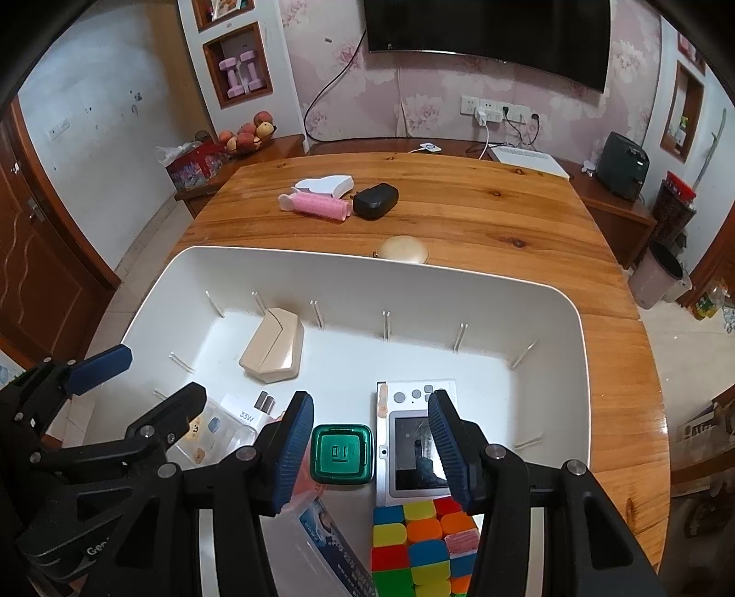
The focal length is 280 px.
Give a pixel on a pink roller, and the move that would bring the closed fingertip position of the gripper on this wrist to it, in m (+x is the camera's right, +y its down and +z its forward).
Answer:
[317, 207], offset (-0.069, -0.182, 0.199)

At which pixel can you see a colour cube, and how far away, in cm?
(423, 542), 10.5 cm

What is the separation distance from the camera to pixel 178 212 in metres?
1.719

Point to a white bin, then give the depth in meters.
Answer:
[460,276], 0.166 meters

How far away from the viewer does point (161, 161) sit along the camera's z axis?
0.699m

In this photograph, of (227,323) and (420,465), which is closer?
(420,465)

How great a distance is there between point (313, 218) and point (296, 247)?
55mm

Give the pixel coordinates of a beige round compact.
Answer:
(404, 249)

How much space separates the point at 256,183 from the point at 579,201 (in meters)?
0.557

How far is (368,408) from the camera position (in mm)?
206

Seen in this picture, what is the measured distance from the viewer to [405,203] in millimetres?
345

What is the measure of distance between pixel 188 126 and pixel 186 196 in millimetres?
1754

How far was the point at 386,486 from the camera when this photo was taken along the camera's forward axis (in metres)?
0.153

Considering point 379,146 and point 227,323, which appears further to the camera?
point 379,146

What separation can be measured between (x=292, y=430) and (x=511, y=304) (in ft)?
0.500

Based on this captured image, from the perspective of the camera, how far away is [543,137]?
37.66 inches

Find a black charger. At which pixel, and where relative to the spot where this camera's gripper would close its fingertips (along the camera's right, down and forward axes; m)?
(375, 201), offset (0.004, -0.182, 0.184)

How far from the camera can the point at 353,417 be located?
0.203m

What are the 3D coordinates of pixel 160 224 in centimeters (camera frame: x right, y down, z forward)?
(-166.9, -78.9, 167.5)

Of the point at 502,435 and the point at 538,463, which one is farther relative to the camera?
the point at 502,435

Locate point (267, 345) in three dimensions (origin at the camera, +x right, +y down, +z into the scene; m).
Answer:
(-0.083, 0.017, 0.215)

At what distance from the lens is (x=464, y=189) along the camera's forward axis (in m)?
0.360

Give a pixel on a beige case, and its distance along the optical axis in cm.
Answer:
(276, 345), 21.4 cm
